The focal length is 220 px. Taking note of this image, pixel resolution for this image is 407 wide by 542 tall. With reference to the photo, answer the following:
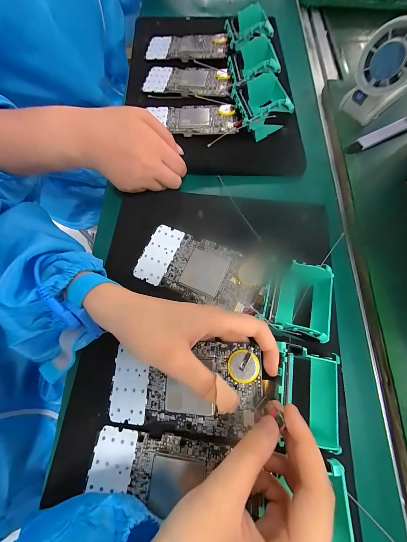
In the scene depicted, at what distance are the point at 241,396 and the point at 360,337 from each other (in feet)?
1.009

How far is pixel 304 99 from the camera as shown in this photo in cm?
34.3

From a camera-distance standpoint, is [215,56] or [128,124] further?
[215,56]

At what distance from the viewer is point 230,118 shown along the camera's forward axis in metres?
0.299

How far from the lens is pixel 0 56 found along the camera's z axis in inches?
10.48

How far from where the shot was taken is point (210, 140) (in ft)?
0.953

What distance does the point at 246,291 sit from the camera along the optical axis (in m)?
0.214

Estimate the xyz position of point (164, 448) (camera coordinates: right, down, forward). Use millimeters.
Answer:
(-32, 146, 183)

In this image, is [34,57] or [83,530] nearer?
[83,530]

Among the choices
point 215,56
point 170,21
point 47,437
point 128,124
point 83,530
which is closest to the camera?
point 83,530

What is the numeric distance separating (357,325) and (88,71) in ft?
1.966

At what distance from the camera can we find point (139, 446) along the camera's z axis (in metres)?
0.185

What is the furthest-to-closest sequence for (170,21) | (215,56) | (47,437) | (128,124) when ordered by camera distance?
(170,21), (215,56), (47,437), (128,124)

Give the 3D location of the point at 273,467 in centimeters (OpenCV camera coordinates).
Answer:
(4.5, 12.7, 14.4)

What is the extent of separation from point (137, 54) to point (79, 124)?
249mm

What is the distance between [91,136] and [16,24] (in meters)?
0.170

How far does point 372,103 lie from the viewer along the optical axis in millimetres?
283

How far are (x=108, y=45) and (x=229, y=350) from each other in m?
0.512

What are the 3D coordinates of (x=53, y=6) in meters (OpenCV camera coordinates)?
(-0.177, -0.312, 0.262)

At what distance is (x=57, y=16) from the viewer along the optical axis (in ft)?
0.888

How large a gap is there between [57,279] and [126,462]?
15.7cm

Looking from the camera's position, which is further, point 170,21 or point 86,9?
point 170,21

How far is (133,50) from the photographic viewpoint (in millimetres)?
375
